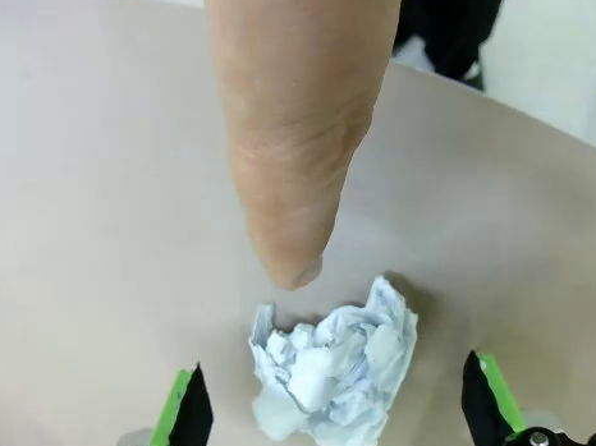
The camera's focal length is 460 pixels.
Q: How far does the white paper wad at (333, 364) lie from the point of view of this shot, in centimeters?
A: 13.6 centimeters
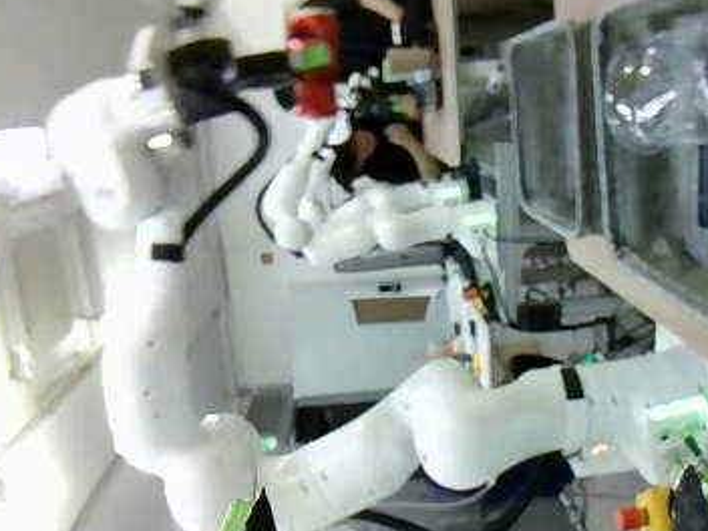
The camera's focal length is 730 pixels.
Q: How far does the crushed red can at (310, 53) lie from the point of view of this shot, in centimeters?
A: 79.2 centimeters
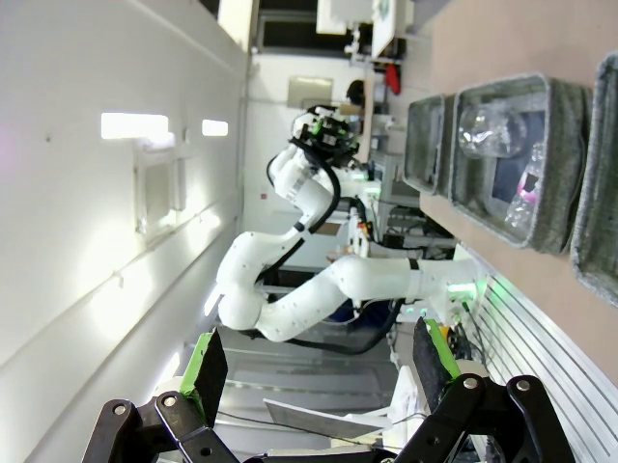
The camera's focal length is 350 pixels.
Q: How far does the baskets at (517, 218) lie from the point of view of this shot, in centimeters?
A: 49.5 centimeters
